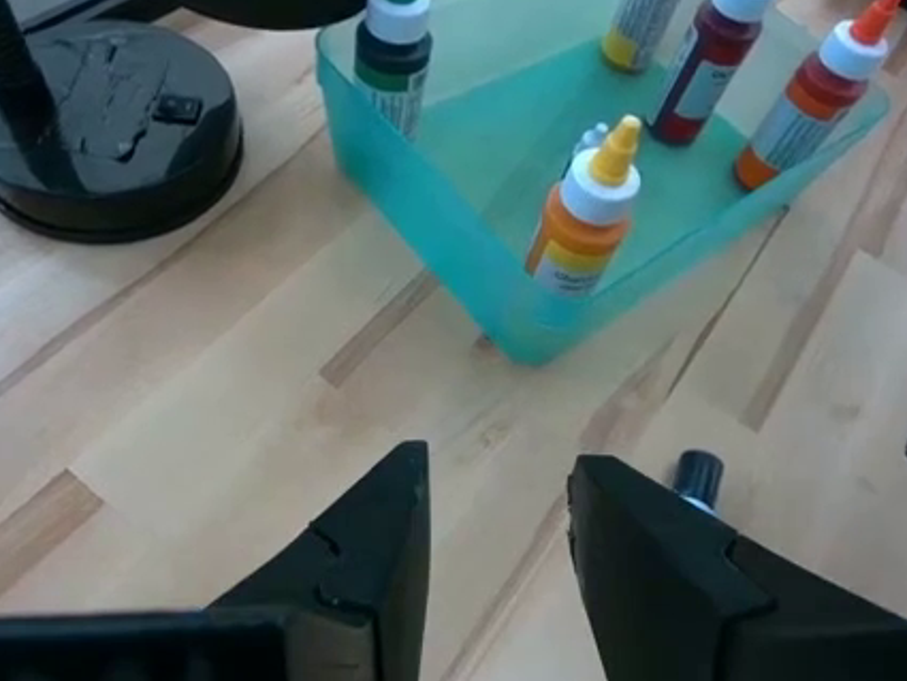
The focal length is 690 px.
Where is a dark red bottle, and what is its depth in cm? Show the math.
Location: (726, 26)
Opposite edges: (685, 36), (738, 63)
Apparent span = √((738 − 685)² + (63 − 36)²) = 59 px
Actual span ≈ 3.1 cm
Depth = focal length × actual span ÷ apparent span = 690 × 3.1 ÷ 59 = 36.3 cm
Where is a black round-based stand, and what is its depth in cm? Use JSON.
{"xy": [105, 163], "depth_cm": 31.1}
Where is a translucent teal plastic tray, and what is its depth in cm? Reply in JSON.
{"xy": [521, 88], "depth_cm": 41.8}
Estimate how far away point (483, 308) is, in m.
0.317
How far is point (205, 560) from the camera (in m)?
0.260
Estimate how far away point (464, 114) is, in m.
0.400
